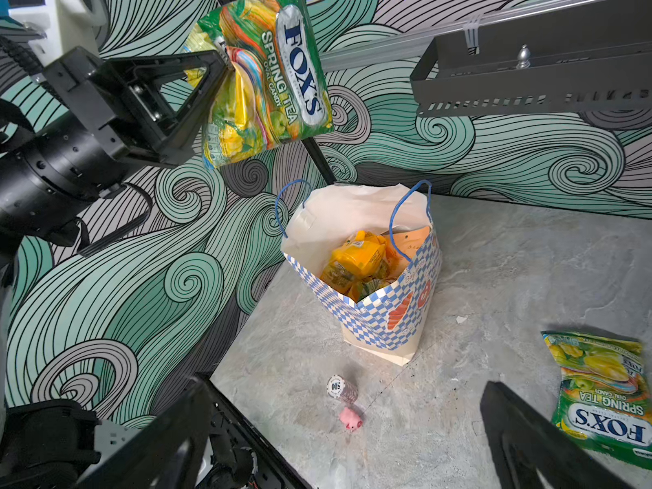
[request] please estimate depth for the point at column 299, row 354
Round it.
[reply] Around 70 cm.
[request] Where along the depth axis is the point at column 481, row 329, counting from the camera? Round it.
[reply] Around 53 cm.
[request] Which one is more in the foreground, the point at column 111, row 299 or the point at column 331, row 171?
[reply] The point at column 111, row 299.
